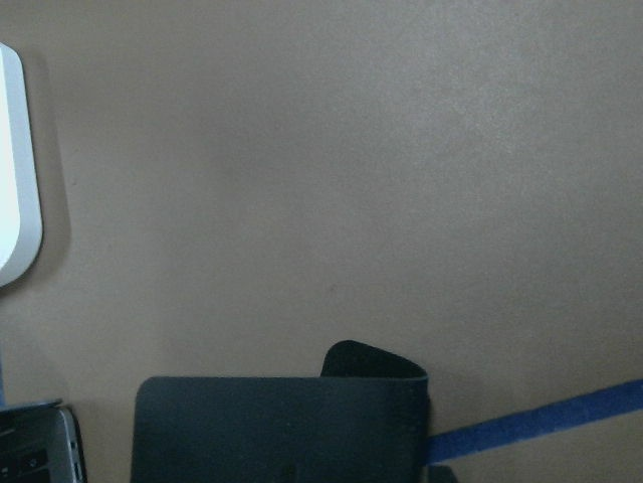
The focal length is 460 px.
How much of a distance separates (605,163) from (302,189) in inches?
5.03

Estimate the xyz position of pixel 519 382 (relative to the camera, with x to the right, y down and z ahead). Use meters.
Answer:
(0.077, 0.056, 0.181)

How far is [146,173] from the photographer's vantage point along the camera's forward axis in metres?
0.249

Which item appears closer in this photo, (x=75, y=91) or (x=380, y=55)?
(x=380, y=55)

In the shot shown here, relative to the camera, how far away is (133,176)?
0.251 meters

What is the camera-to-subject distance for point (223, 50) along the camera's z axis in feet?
0.811

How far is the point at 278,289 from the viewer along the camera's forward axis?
0.715 feet

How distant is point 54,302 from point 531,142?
0.829 feet

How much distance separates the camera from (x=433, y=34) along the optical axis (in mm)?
215

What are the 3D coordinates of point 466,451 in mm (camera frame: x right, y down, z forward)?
(57, 84, 184)

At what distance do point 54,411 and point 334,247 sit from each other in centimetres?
16.7

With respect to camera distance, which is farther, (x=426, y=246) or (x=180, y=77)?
(x=180, y=77)

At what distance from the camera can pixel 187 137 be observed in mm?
245

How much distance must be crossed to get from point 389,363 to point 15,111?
0.262m

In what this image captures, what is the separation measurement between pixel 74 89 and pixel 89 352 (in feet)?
0.501

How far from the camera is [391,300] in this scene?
202 mm

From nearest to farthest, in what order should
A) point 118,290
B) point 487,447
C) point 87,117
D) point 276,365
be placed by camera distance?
point 487,447, point 276,365, point 118,290, point 87,117

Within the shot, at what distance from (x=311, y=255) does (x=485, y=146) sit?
0.090 m

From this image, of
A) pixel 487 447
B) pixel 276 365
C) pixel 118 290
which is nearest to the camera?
pixel 487 447

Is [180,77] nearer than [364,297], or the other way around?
[364,297]

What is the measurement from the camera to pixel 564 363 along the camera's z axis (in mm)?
177

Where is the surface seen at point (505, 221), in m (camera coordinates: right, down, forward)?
(0.076, -0.007, 0.193)

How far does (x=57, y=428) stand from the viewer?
0.235 metres
